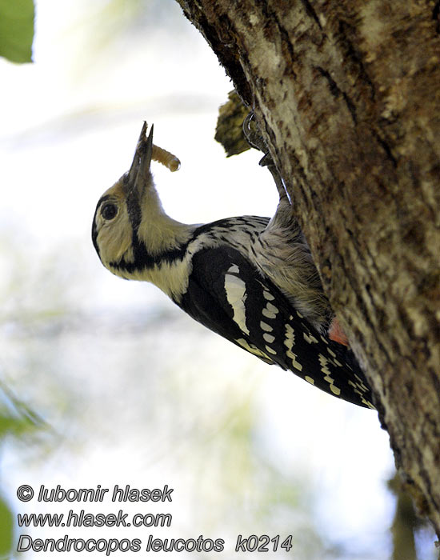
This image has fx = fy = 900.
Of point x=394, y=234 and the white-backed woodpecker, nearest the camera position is point x=394, y=234.
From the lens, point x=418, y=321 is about 10.8 inches away.
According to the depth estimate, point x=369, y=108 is 11.6 inches from the camera.
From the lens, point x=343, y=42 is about 12.0 inches away.
